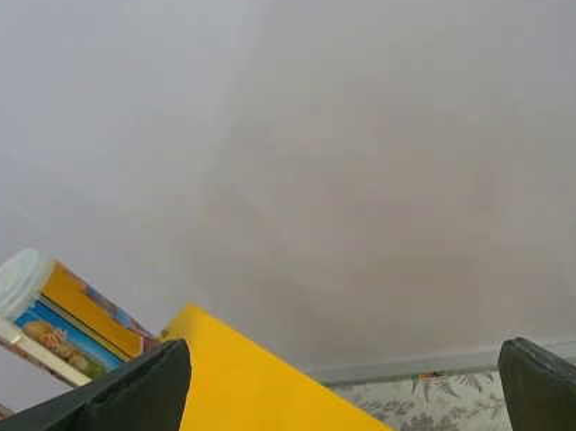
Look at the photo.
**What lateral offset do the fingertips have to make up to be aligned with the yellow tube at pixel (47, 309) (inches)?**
left by 7.5

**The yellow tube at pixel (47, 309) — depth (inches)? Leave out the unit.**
13.6

